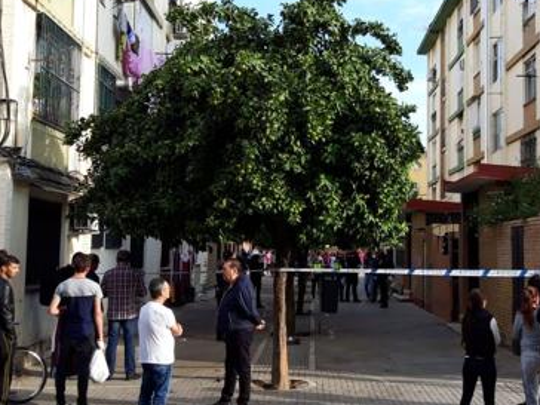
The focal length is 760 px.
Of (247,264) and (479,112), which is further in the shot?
(479,112)

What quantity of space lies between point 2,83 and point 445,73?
2943 centimetres

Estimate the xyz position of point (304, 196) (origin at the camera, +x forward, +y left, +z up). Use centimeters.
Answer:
(927, -43, 7)

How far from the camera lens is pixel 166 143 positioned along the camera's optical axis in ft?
32.0

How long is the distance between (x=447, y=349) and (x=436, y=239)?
703 centimetres

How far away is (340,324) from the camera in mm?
17451

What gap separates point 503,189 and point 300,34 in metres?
6.57

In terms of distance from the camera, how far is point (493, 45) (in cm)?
2737

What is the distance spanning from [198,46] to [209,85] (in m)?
1.02

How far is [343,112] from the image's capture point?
9.36 metres

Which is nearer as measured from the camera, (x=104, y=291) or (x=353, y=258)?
(x=104, y=291)

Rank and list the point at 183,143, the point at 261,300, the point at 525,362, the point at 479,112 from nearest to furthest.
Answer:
the point at 525,362 < the point at 183,143 < the point at 261,300 < the point at 479,112

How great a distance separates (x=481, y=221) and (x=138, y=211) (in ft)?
21.9

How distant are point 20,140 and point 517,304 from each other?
321 inches

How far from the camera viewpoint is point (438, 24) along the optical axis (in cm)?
3779

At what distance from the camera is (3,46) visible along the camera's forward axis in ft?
35.6

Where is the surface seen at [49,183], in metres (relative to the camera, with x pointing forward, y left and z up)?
(11.87, 3.30, 0.29)

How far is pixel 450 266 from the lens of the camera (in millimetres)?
18220

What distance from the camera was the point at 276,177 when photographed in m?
8.98

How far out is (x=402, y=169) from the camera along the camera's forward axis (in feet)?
31.5

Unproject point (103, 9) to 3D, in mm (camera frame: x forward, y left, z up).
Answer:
(15439, 3261, 3792)

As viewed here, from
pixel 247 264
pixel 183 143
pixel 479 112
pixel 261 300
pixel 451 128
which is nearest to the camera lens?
pixel 183 143
